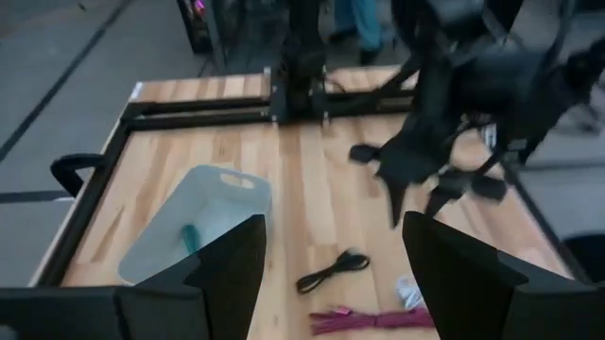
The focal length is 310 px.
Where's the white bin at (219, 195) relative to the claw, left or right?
left
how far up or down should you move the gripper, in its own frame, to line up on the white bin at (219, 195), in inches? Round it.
6 down
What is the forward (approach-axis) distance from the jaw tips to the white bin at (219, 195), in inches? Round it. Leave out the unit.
15
